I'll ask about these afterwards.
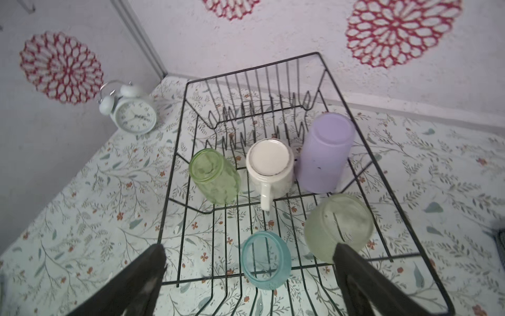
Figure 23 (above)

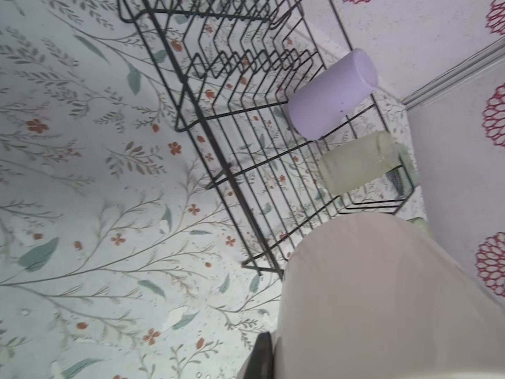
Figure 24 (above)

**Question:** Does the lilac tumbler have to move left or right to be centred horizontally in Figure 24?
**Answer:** Left

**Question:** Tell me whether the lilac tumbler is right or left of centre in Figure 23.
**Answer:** Right

